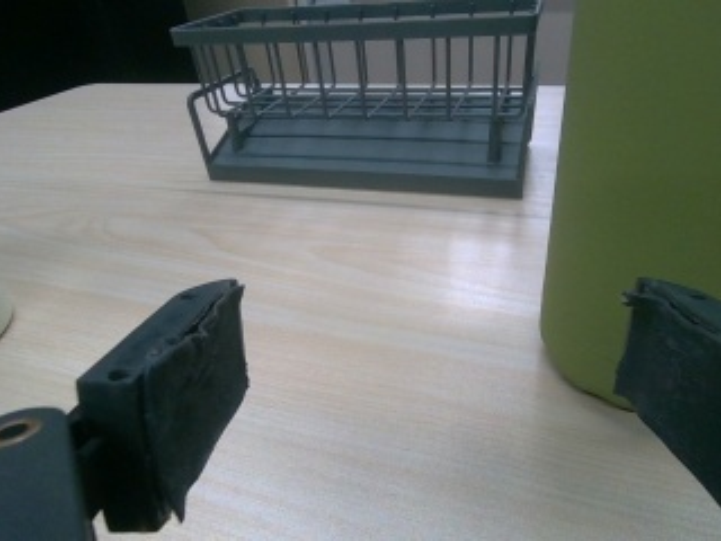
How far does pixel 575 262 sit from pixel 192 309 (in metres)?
0.12

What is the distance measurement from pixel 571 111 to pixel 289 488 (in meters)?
0.14

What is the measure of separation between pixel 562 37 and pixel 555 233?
1.55 m

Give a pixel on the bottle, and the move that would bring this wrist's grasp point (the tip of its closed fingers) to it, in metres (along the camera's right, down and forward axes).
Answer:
(699, 170), offset (0.069, -0.031, 0.005)

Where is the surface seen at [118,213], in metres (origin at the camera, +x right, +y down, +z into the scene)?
(-0.165, -0.039, 0.343)

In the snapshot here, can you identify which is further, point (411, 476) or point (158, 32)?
point (158, 32)

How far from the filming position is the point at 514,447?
16.2 cm

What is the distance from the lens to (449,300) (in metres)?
0.23

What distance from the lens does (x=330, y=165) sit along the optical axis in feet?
1.11

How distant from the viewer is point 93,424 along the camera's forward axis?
0.211 ft

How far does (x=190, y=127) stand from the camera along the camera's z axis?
1.606ft

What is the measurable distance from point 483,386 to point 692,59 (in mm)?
125

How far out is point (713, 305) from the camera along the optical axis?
79 millimetres

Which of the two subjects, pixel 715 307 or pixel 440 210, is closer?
pixel 715 307

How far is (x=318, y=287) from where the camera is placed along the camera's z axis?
0.25 meters

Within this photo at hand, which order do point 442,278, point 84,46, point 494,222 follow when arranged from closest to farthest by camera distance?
point 442,278
point 494,222
point 84,46

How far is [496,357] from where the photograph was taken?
0.20 m

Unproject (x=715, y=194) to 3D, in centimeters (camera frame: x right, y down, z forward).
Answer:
(8.9, -1.9, 11.8)
